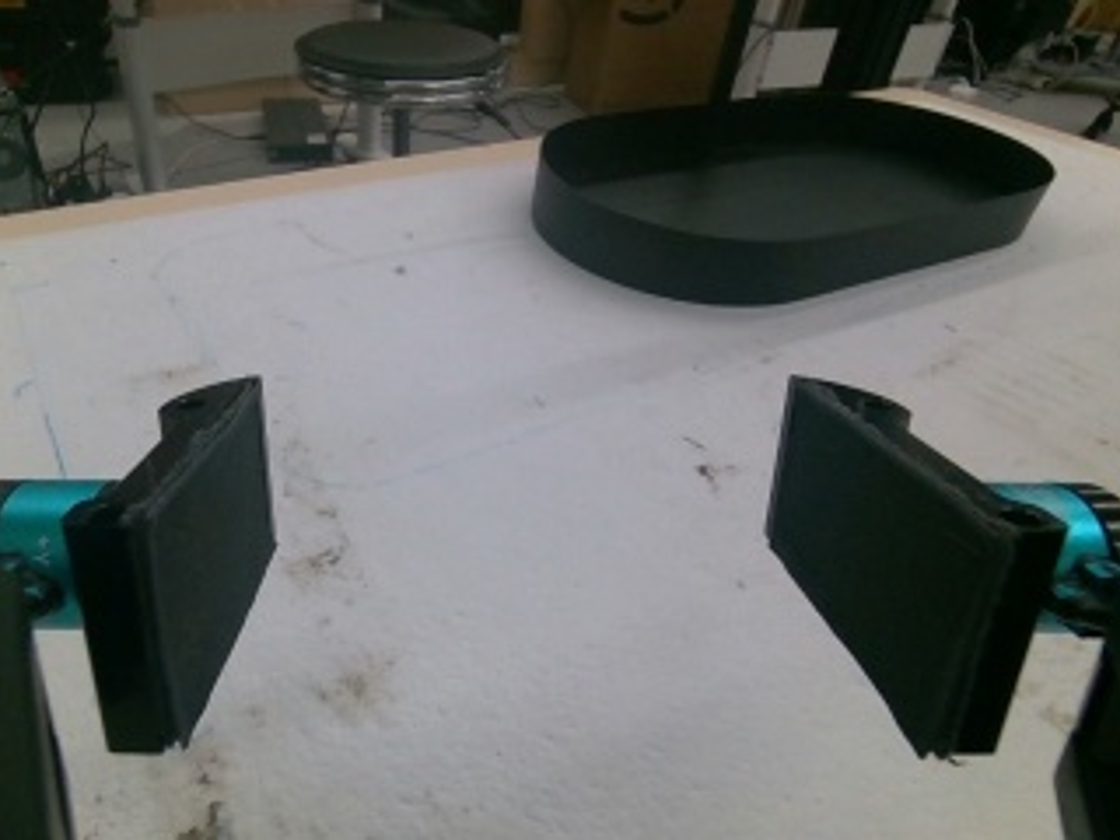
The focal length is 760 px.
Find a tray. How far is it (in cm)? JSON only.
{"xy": [764, 264], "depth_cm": 30.7}
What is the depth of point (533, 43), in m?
2.78
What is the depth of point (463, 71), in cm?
108.4
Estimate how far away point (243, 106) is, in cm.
234.3
